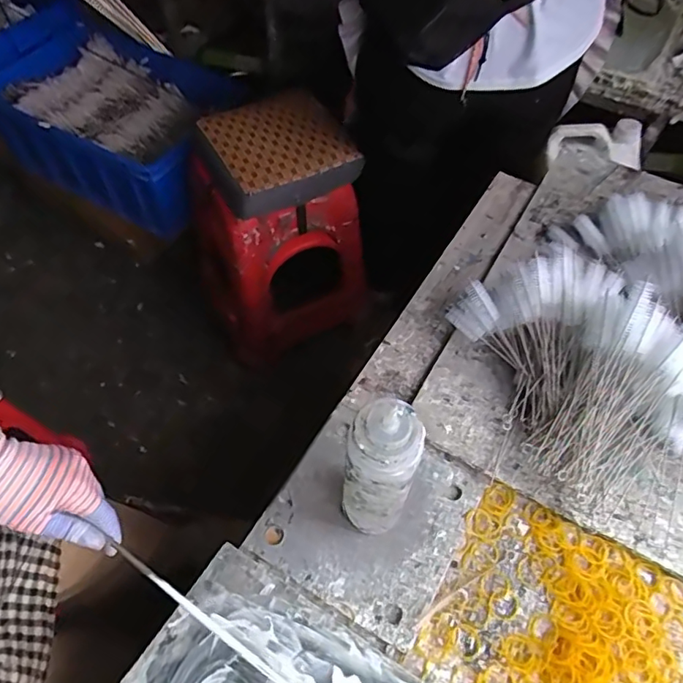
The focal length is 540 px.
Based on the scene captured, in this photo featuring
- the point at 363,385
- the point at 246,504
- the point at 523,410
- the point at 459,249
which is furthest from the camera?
the point at 246,504

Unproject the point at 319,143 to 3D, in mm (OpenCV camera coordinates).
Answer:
(-42, -382, 1049)

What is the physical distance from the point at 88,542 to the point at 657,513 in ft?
1.804

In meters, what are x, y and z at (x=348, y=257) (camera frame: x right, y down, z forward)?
(0.016, -0.196, 1.265)

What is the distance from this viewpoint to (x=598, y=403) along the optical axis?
54.9 cm

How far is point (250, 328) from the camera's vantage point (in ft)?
4.420

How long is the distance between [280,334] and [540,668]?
3.120ft

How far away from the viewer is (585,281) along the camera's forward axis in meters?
0.579

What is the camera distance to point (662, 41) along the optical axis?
95.0cm

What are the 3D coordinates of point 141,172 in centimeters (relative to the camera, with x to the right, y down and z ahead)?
(-44.5, -37.5, 121.1)

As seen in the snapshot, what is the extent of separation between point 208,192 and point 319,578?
860mm

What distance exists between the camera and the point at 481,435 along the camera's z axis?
1.985 ft

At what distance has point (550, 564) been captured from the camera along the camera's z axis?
0.542m

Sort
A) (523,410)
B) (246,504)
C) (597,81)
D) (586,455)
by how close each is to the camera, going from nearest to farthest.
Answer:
(586,455)
(523,410)
(597,81)
(246,504)

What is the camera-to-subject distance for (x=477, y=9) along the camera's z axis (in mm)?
636

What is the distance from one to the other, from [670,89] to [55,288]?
1526 mm

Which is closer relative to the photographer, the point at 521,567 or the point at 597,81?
the point at 521,567

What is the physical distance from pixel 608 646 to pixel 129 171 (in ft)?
4.003

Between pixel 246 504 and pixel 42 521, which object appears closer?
pixel 42 521

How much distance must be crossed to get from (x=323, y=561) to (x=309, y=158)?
2.505 ft

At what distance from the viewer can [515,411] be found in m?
0.594

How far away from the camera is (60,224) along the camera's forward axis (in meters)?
1.628

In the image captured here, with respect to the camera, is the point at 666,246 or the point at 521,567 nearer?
the point at 521,567
